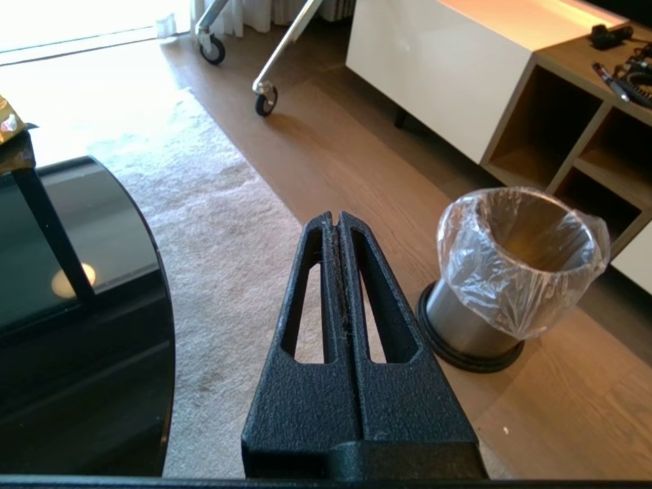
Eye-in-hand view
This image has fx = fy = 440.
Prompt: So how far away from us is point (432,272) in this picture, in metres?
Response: The depth is 1.069 m.

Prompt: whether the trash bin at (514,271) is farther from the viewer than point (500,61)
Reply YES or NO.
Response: NO

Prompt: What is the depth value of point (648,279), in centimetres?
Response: Estimated at 93.1 cm.

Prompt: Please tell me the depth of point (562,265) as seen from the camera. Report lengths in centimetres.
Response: About 77.9 cm.

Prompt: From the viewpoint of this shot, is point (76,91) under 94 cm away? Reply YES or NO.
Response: NO

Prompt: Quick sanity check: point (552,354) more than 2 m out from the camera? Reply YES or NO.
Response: NO

